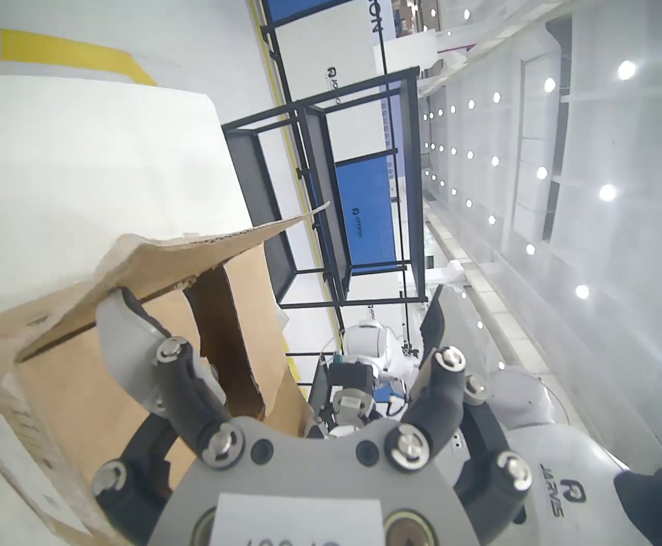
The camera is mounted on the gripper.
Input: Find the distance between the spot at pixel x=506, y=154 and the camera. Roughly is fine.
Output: 417 centimeters
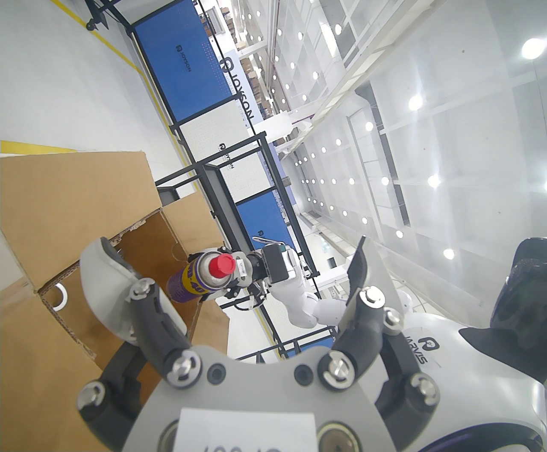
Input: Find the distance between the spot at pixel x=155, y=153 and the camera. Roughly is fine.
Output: 224 centimeters
